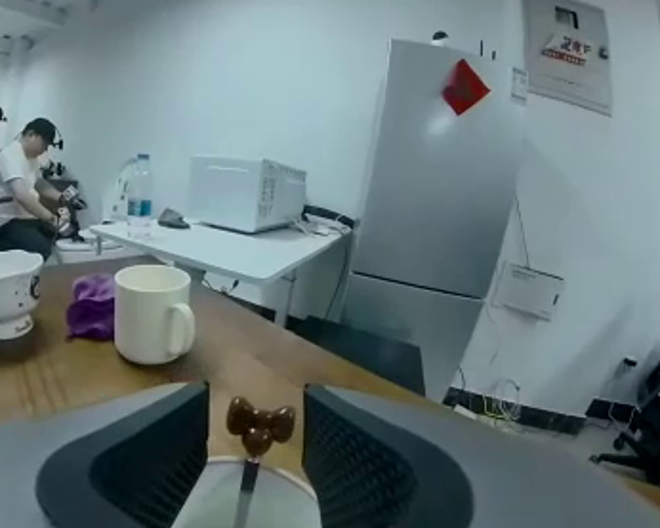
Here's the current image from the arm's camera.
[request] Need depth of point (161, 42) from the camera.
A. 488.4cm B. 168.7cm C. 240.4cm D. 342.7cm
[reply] B
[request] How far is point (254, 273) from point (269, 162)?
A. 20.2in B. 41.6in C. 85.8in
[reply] A
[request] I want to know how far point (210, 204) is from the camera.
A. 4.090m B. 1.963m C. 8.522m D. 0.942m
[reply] D
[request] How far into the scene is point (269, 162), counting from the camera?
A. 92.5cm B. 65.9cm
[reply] A
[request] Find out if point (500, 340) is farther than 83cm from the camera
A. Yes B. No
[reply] A
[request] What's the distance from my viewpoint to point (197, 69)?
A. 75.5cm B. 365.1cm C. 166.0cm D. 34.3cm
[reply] C
